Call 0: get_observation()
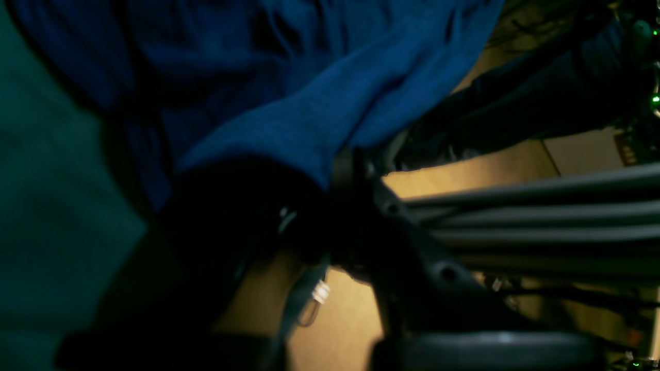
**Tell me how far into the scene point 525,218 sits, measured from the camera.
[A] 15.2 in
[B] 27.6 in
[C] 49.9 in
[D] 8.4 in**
[D]

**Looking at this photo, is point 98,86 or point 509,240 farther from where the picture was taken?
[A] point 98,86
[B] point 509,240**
[B]

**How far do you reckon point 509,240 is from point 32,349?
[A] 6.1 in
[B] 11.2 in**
[B]

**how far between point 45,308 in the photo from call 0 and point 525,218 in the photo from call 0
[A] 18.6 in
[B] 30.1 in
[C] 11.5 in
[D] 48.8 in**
[C]

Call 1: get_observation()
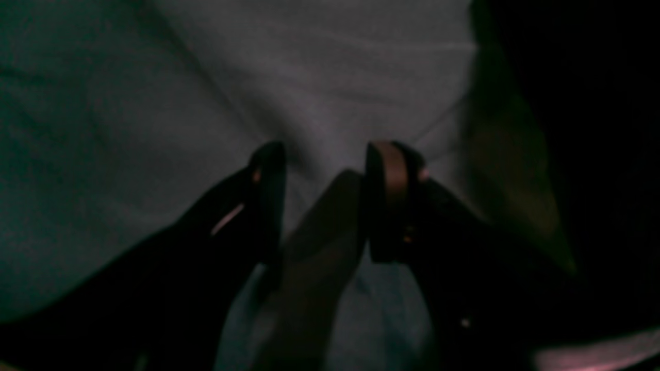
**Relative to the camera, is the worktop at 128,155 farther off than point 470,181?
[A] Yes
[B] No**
[B]

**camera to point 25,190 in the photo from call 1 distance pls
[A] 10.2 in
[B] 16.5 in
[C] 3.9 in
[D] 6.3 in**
[C]

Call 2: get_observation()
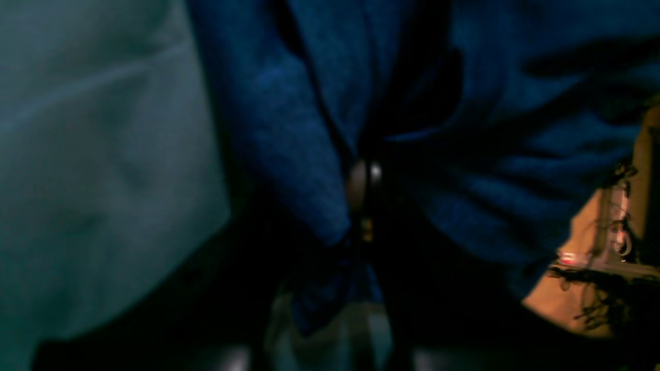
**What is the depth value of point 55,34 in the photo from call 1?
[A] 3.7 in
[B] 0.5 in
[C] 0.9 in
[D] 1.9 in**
[A]

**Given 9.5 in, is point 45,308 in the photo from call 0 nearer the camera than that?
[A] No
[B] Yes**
[B]

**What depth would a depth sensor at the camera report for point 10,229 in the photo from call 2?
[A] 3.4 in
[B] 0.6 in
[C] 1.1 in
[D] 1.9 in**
[A]

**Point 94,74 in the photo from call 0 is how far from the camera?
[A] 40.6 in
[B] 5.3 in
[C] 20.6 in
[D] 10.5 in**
[B]

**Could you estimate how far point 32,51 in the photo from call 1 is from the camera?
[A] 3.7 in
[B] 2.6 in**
[A]

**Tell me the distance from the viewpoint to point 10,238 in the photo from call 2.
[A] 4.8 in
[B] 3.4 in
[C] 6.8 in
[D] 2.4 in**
[B]

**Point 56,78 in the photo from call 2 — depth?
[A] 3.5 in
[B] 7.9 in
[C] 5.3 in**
[A]

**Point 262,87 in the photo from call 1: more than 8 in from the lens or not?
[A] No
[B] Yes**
[A]

